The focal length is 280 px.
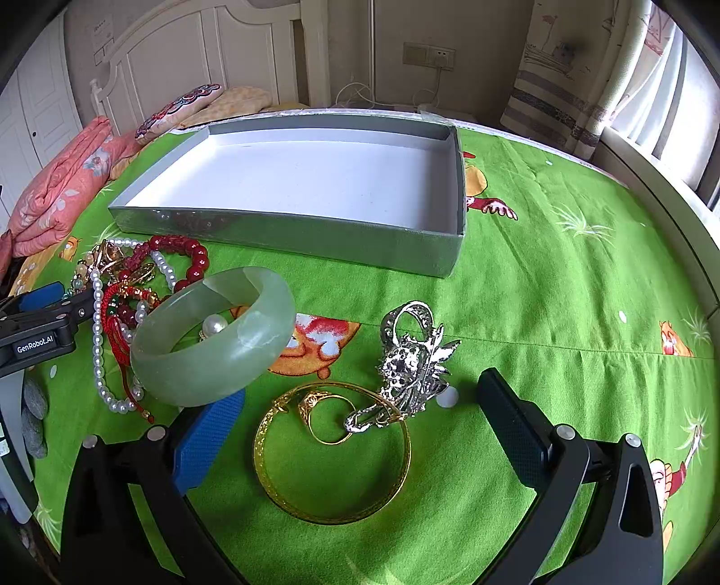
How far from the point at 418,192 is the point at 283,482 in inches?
7.78

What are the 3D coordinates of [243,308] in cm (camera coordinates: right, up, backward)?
(-6.1, -0.6, -13.4)

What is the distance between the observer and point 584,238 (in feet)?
0.564

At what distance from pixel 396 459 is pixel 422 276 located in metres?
0.093

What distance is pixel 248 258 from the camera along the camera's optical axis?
0.158 metres

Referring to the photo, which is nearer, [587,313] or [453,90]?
[587,313]

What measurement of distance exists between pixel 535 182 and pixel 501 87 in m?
0.818

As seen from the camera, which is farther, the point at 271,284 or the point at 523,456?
the point at 271,284

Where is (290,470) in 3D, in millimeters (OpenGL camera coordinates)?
(-28, -68, -92)

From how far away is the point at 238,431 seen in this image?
0.329ft

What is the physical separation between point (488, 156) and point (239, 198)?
25.0 centimetres

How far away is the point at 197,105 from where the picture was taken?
641 mm

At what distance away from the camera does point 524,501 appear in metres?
0.078

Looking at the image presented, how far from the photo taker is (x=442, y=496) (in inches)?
3.29

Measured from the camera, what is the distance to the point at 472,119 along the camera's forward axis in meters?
0.742

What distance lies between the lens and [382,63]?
2.291 feet

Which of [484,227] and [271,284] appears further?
[484,227]

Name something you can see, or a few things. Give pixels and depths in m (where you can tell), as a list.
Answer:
- silver brooch (411, 359): 0.105 m
- gold bangle (333, 455)
- pale jade bangle (212, 346)
- shallow grey box (288, 234): 0.145 m
- green cartoon-print cloth (562, 315): 0.129 m
